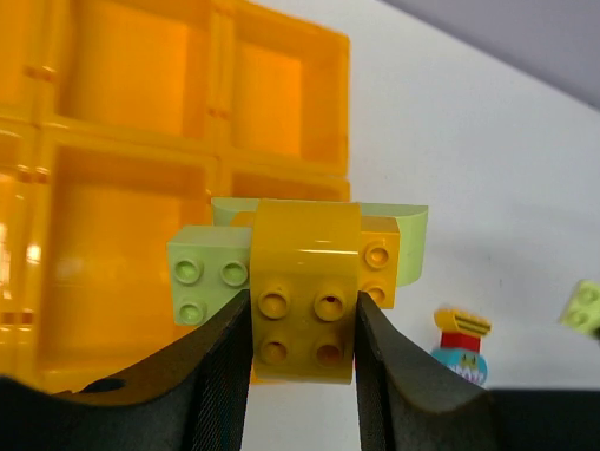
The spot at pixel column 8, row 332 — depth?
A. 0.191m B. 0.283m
B
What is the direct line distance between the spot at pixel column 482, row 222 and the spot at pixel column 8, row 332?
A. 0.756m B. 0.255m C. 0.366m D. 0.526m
D
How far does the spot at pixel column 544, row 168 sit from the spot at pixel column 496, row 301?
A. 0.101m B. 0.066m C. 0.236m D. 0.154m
C
